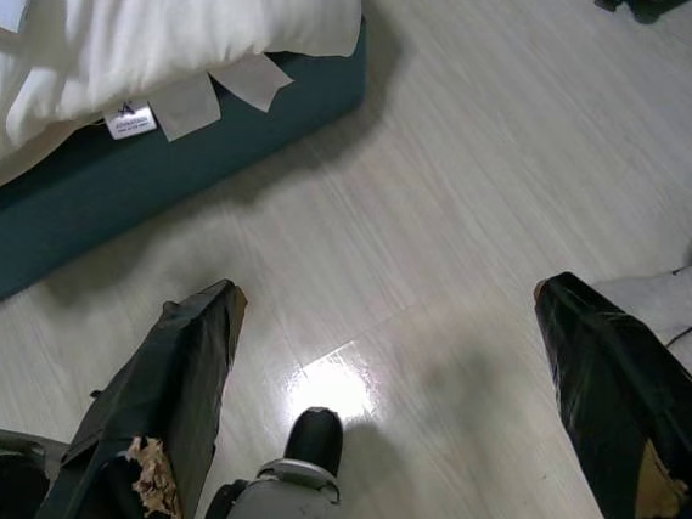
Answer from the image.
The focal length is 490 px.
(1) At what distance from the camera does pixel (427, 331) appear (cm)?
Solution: I'd estimate 67.6 centimeters.
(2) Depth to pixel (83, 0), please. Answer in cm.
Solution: 33.3 centimeters.
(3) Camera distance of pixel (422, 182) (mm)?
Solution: About 731 millimeters from the camera.
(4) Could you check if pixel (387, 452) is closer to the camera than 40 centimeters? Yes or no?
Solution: no
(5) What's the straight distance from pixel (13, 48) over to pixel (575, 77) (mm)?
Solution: Looks like 760 millimeters.
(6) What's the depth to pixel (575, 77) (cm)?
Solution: Estimated at 77.5 centimeters.
